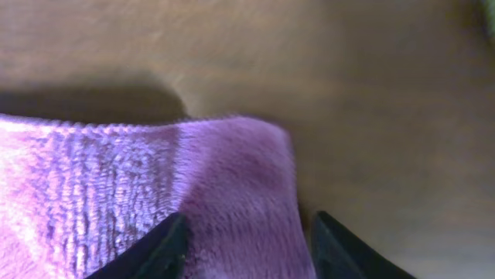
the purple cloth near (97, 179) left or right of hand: Left
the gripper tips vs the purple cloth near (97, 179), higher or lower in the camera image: Lower
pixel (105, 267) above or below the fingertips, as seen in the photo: Below
